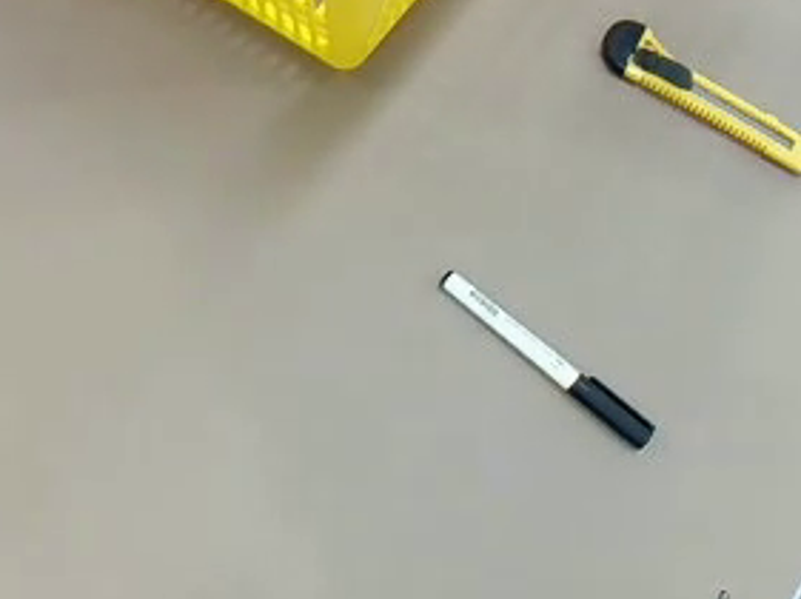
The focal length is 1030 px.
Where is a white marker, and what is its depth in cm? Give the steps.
Pixel: (488, 312)
Opposite edges: (446, 274), (649, 440)
Size in pixels = √((649 − 446)² + (440 − 274)²) = 262 px
Real size ≈ 13.7 cm
Distance from the camera = focal length × real size / size in pixels = 1030 × 13.7 / 262 = 53.9 cm
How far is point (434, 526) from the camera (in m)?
0.51
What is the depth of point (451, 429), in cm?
52.3
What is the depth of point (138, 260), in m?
0.54
